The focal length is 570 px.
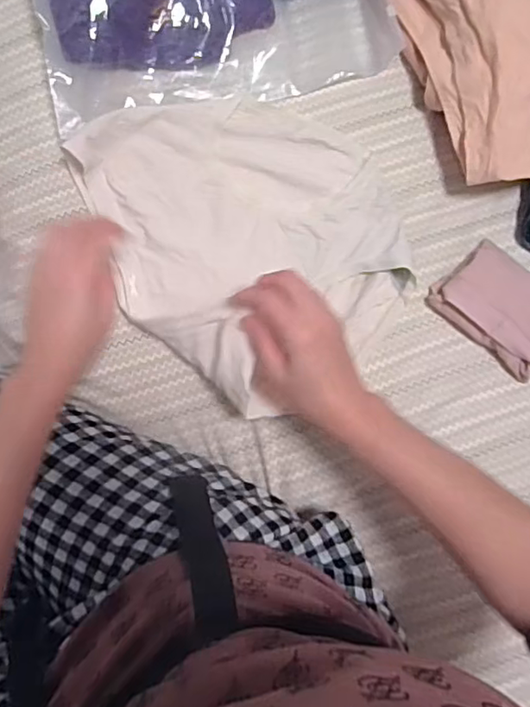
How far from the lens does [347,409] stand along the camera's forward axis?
18.37 inches

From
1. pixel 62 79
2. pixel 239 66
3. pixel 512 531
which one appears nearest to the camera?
pixel 512 531

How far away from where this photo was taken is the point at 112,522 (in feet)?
1.722

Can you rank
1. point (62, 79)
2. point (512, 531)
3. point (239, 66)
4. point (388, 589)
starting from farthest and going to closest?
point (388, 589) → point (239, 66) → point (62, 79) → point (512, 531)

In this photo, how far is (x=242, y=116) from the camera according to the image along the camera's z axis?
1.832ft

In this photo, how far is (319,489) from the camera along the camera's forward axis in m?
0.620

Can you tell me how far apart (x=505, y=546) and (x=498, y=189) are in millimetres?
367

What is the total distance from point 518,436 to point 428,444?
8.10 inches

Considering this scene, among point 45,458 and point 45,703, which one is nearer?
point 45,703

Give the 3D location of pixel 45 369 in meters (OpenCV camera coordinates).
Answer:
(-0.164, 0.011, 0.423)

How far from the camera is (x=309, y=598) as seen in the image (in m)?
0.477

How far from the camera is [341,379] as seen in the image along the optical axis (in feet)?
1.547

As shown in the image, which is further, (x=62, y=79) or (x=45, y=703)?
(x=62, y=79)

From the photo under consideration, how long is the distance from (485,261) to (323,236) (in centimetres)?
16.9

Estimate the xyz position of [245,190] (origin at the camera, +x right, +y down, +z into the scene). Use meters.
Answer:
(-0.020, -0.170, 0.573)

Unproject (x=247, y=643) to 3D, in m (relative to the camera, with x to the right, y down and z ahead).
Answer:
(-0.013, 0.178, 0.395)

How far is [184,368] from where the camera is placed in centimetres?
58.7

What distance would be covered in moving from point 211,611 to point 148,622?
0.151 ft

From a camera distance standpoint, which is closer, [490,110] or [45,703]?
[45,703]

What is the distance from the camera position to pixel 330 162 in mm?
581

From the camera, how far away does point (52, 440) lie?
0.533 m

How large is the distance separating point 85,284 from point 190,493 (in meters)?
0.200

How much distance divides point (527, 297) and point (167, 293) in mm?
366
